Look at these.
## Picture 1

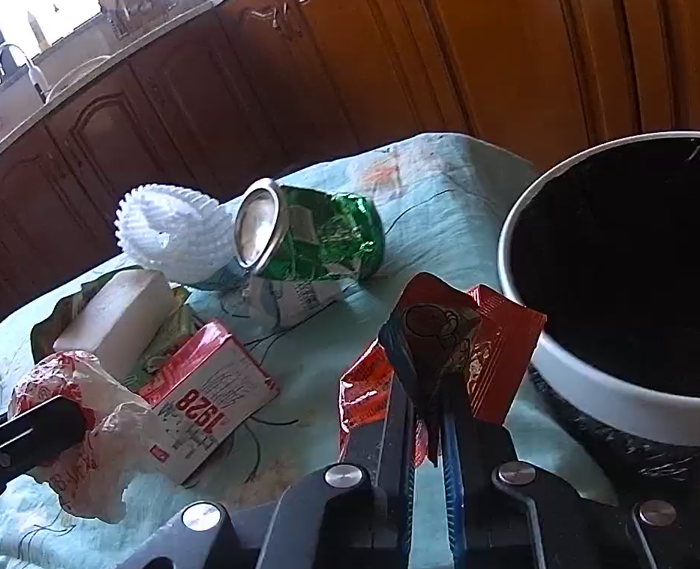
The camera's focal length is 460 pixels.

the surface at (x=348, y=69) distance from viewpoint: 1096 mm.
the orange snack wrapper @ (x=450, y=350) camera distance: 110 mm.
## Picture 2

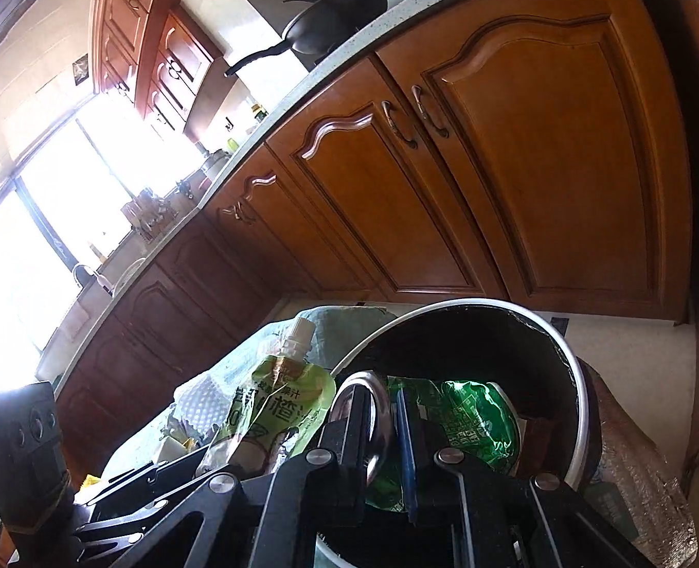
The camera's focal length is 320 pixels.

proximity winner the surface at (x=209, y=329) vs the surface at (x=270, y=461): The surface at (x=270, y=461).
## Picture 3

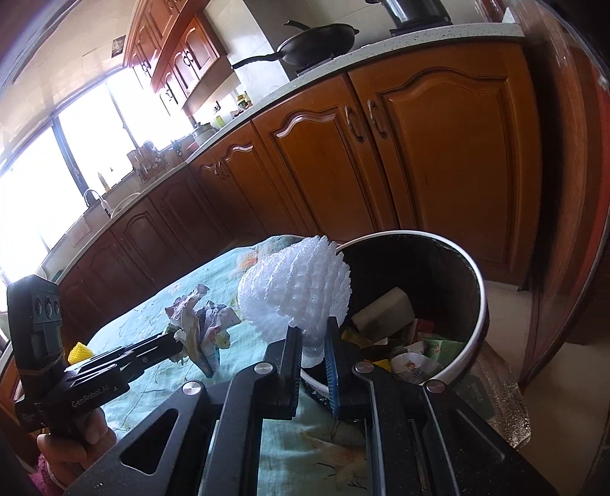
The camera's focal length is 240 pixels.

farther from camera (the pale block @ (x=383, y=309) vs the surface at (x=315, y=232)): The surface at (x=315, y=232).
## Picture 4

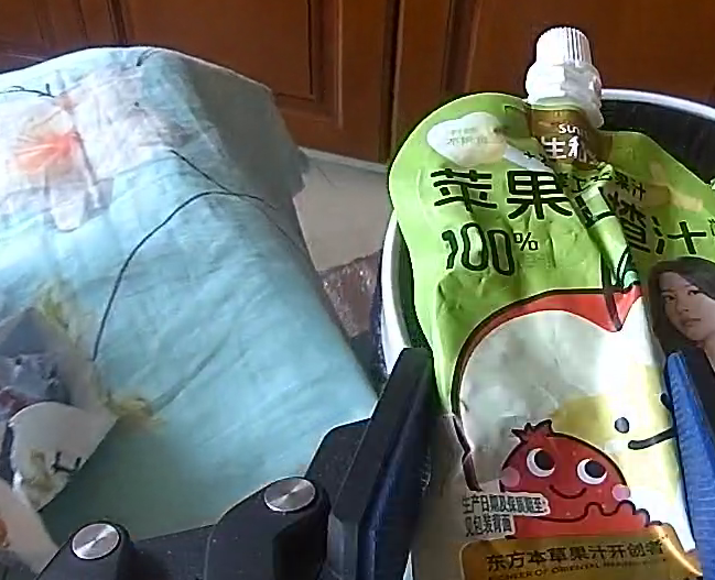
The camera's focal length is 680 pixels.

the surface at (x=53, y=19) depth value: 856 mm.
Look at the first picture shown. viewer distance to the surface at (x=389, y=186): 368 mm.
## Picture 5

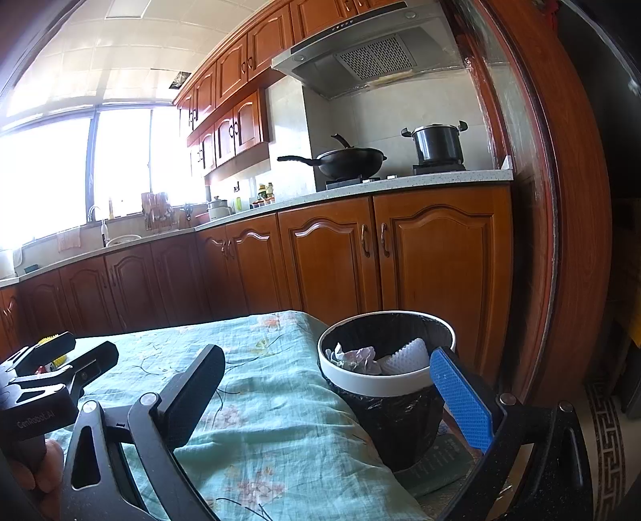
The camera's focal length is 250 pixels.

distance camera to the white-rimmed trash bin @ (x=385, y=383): 255 mm.
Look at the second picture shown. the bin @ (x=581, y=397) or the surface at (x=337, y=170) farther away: The surface at (x=337, y=170).
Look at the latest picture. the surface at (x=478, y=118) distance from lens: 914 mm.
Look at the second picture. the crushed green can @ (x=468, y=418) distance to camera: 114 mm.
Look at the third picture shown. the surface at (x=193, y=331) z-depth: 164 mm.
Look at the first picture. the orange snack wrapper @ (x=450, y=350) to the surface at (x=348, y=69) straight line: 1138 mm.
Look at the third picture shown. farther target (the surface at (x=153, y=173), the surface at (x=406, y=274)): The surface at (x=153, y=173).
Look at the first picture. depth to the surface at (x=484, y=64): 768 mm.
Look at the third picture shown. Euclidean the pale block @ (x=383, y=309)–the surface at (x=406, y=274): 56 mm.
